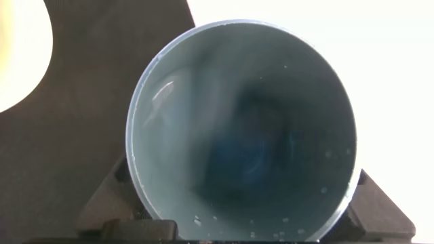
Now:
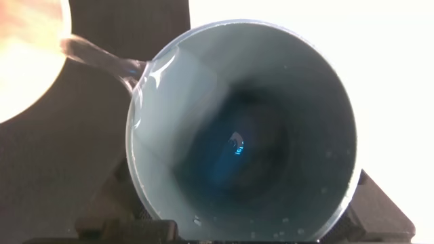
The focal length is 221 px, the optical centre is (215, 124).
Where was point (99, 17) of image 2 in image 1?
[104, 31]
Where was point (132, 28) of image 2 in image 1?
[137, 36]
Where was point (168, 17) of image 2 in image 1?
[170, 20]
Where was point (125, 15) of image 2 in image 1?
[127, 26]
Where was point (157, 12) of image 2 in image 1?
[158, 17]
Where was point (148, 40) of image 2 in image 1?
[155, 45]
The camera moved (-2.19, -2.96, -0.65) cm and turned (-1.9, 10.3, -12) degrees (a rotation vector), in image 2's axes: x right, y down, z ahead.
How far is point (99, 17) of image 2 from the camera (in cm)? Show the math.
In image 1: (104, 31)
Lens distortion: small
With the camera's turn undone = (104, 31) rotated by (1.9, -10.3, 12) degrees = (73, -17)
Parallax in y = -17 - 17 = -34 px
Pixels from centre = -17 - 124 = -141 px
Depth = (focal length * move down - pixels from centre * move ahead) / parallax = (221 * (-2.96) - (-141) * (-0.65)) / (-34) = (-654.16 - 91.65) / (-34) = -745.81 / (-34) = 21.9 cm
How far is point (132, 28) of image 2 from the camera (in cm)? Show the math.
In image 1: (137, 36)
Lens distortion: small
With the camera's turn undone = (137, 36) rotated by (1.9, -10.3, 12) degrees = (111, 0)
Parallax in y = 0 - 28 = -28 px
Pixels from centre = 0 - 124 = -124 px
Depth = (focal length * move down - pixels from centre * move ahead) / parallax = (221 * (-2.96) - (-124) * (-0.65)) / (-28) = (-654.16 - 80.6) / (-28) = -734.76 / (-28) = 26.2 cm
